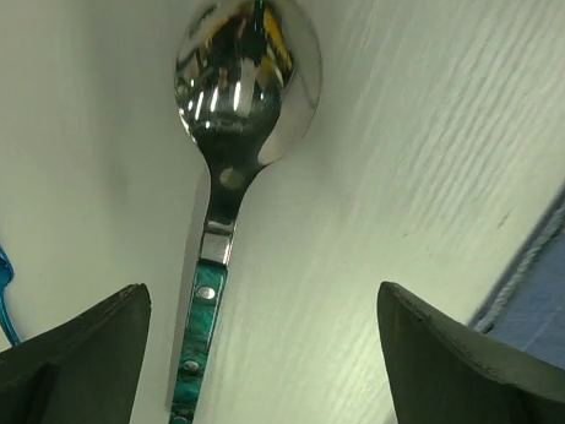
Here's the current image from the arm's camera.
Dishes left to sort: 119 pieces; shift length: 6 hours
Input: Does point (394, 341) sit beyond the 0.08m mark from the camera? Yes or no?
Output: Yes.
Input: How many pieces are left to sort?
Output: There are 119 pieces left to sort.
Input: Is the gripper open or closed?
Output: Open, with its fingers apart
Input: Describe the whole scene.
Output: A shiny metal spoon with a dark green riveted handle lies on a pale surface with faint grain lines. A small, shiny blue object peeks in at the left edge, and a blue-grey item with a corded edge is at the right. Two dark gripper fingers reach in from the bottom.
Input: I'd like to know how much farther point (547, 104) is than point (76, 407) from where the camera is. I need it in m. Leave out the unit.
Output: 0.055
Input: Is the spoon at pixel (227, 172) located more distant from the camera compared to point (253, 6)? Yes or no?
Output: Yes.
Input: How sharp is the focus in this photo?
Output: The photo is somewhat soft and slightly blurry, though the main shapes are still clear.
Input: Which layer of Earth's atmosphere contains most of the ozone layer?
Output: Most of the ozone layer is in the stratosphere.
